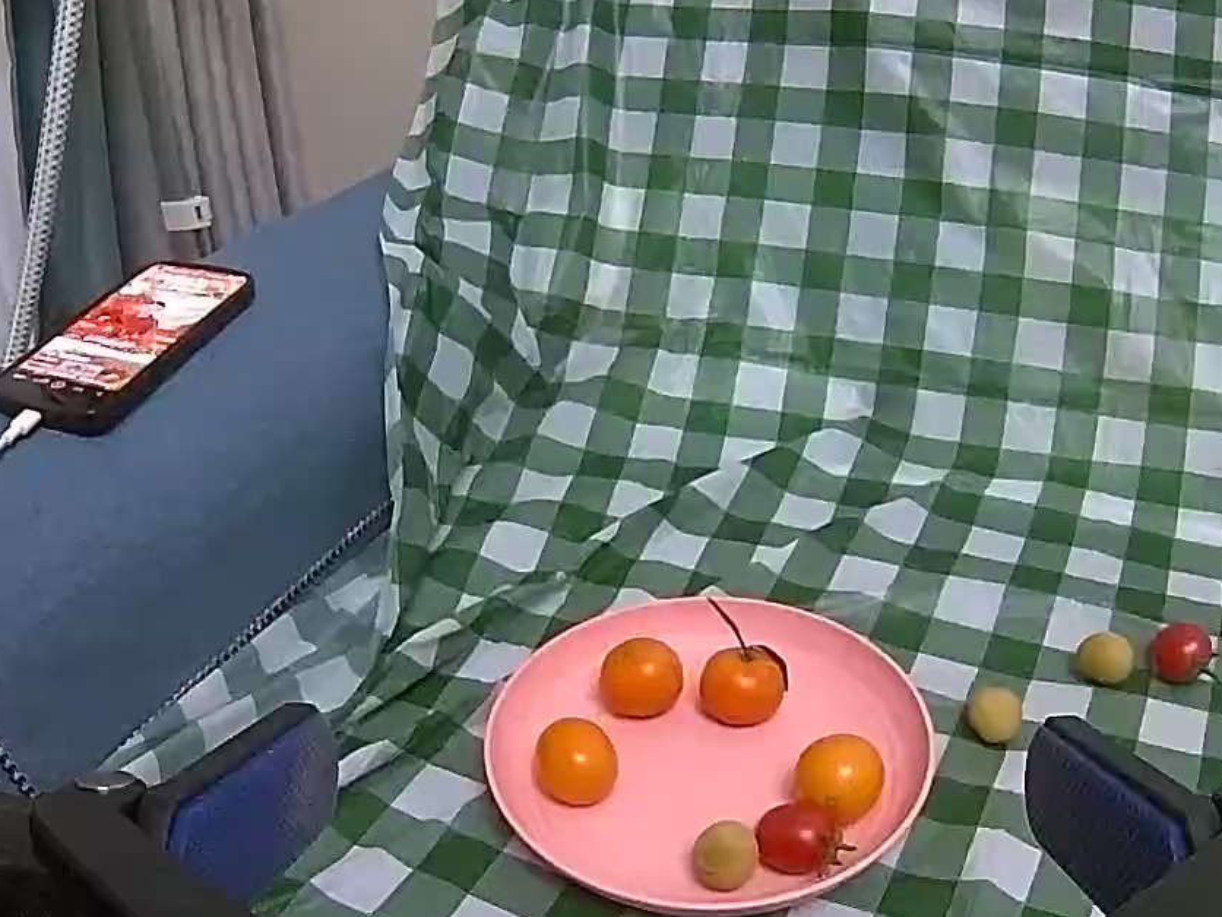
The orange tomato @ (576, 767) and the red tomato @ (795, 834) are 9.8 centimeters apart.
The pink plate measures 19.7 centimeters across.
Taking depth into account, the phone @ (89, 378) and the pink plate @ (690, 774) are 34.0 centimeters apart.
